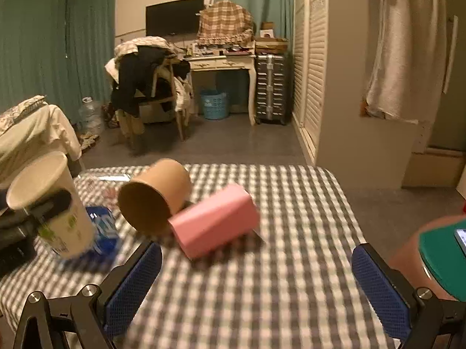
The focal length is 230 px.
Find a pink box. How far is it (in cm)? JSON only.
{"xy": [227, 215], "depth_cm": 24.9}
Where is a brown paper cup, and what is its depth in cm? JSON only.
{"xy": [139, 206], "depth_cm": 29.3}
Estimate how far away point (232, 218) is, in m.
0.252
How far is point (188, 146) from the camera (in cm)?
178.6
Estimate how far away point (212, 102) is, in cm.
228.3
